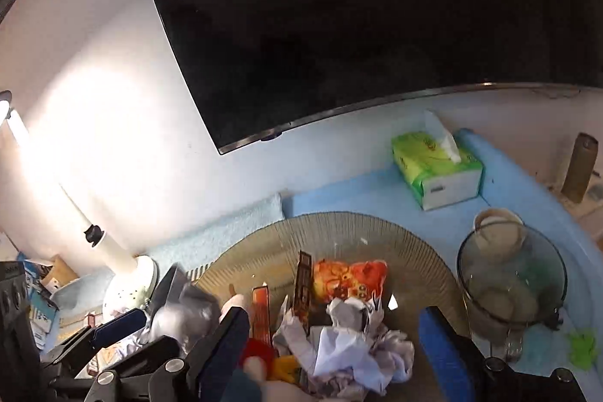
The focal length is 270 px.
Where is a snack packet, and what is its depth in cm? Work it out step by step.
Location: (350, 278)
Edges: (312, 281), (385, 281)
Span in pixels = 385 - 312 = 73 px
Physical span: about 7.8 cm
Depth = focal length * physical span / span in pixels = 270 * 7.8 / 73 = 28.8 cm
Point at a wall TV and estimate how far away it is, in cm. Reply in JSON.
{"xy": [372, 20], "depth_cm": 19.7}
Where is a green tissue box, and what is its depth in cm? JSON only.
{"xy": [436, 170], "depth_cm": 32.7}
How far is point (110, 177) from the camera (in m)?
0.345
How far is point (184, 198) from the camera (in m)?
0.416
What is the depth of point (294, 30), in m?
0.196
